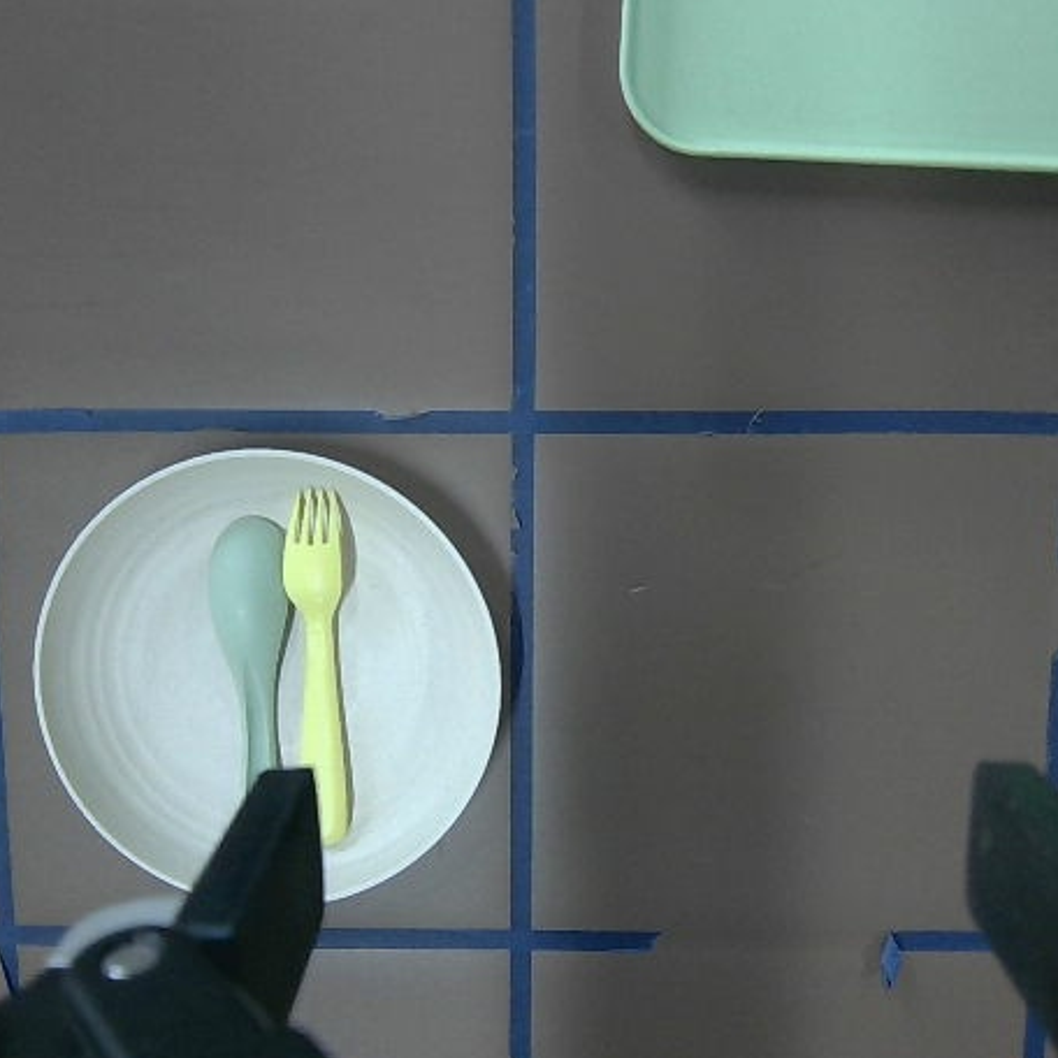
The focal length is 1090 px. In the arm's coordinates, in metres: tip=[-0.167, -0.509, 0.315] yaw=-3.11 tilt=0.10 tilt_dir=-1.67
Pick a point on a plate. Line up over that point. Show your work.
Plate: pixel (128, 676)
Going straight down, the gripper lands at: (598, 546)
Error right in the image ~ -0.208 m
Error up in the image ~ -0.054 m
Image right, in the arm's axes = (cos(yaw), sin(yaw)) = (cos(-3.11), sin(-3.11)) = (-1.000, -0.032)
Image up, in the arm's axes = (-sin(yaw), cos(yaw)) = (0.032, -1.000)
Move = error right * image right + error up * image up = -0.208 * (-1.000, -0.032) + (-0.054) * (0.032, -1.000) = (0.206, 0.061) m
Goal = tip + move = (-0.167, -0.509) + (0.206, 0.061) = (0.039, -0.448) m
Distance to move = sqrt(0.206**2 + 0.061**2) = 0.215 m
Lined up to begin with (within 0.02 m)? 0.215 >= 0.02, so no
